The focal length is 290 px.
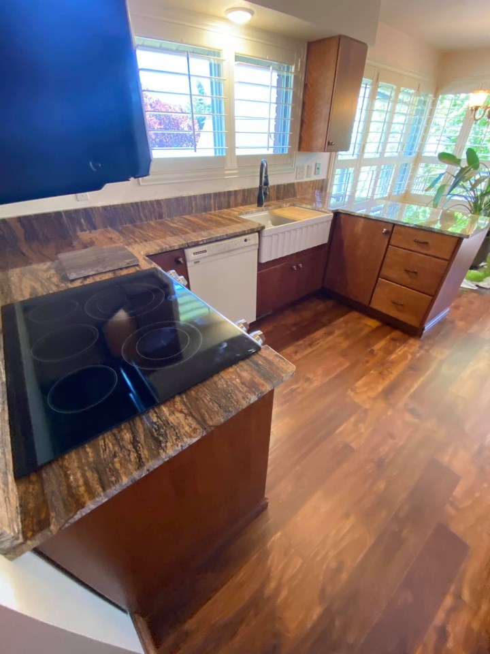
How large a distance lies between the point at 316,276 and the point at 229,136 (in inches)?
52.3

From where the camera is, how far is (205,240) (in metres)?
1.67

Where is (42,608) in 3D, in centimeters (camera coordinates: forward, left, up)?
(52, 36, -50)

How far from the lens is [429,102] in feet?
13.1

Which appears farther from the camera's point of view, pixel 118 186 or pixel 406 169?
pixel 406 169

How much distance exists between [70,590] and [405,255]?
8.15ft

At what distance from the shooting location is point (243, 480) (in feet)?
3.28

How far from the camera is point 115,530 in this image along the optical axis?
2.23 feet

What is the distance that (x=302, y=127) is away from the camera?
8.05 feet

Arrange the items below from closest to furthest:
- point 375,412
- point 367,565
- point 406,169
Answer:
1. point 367,565
2. point 375,412
3. point 406,169

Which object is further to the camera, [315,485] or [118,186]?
[118,186]

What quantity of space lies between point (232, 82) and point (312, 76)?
28.5 inches

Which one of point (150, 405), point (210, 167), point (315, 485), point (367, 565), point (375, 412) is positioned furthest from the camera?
point (210, 167)

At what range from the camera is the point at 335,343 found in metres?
2.27

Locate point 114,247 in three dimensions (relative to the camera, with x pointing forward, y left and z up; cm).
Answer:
(145, 66, 40)

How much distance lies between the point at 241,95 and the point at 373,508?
2659mm

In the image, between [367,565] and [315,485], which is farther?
[315,485]

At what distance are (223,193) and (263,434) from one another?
75.6 inches

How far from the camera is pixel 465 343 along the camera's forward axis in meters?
2.29

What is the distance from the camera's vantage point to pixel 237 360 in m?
0.74

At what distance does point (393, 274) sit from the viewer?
2.30 metres

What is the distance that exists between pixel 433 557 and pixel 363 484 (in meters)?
0.34

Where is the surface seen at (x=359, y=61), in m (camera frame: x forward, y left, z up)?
(2.18, -0.87, 2.00)
